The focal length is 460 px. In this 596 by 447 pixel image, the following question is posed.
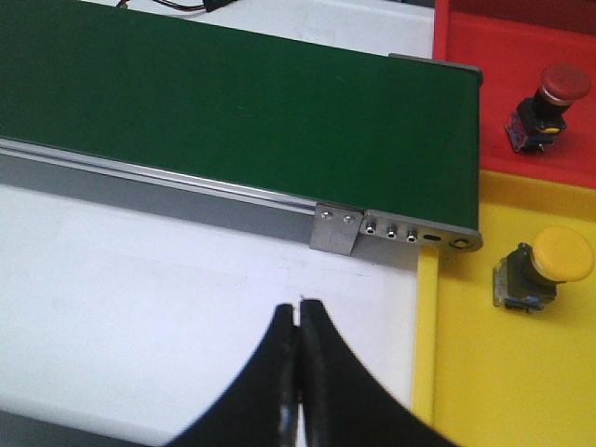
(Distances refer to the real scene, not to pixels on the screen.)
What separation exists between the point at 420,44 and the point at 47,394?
0.47 m

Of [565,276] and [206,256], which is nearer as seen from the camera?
[565,276]

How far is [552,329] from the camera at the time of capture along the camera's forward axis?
0.35 meters

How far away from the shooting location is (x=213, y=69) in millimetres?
368

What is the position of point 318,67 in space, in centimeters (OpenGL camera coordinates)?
(1.9, 11.8, -37.5)

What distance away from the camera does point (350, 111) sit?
35.5 cm

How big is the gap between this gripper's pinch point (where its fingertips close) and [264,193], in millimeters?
207

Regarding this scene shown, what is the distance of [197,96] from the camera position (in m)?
0.35

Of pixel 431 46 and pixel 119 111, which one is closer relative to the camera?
pixel 119 111

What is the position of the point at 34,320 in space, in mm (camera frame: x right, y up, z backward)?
(-188, -78, -334)

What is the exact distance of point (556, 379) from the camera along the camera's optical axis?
32.8 centimetres

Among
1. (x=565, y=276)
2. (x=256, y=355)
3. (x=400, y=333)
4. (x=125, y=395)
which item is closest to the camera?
(x=256, y=355)

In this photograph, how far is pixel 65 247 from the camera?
0.36 meters

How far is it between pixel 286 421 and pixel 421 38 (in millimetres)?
505

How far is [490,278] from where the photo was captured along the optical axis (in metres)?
0.36

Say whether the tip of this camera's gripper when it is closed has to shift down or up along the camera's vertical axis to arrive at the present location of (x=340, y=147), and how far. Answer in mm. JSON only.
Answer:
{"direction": "up", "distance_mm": 80}

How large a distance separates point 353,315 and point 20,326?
0.24 m

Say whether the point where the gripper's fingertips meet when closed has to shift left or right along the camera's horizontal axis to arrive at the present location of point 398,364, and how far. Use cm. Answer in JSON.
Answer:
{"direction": "right", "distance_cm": 7.1}

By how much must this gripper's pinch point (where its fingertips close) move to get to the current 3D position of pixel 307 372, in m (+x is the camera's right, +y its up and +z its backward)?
(-0.001, 0.002, 0.029)

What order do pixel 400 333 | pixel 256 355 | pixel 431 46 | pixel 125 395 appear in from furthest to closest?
1. pixel 431 46
2. pixel 400 333
3. pixel 125 395
4. pixel 256 355

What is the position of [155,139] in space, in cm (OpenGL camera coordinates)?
(-10.1, 5.3, -33.1)

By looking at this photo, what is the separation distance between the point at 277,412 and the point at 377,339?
285mm

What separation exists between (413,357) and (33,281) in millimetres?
282

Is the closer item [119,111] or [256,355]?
[256,355]

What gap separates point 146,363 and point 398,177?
220 millimetres

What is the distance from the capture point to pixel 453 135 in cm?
34.7

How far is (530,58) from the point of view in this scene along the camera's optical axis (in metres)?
0.49
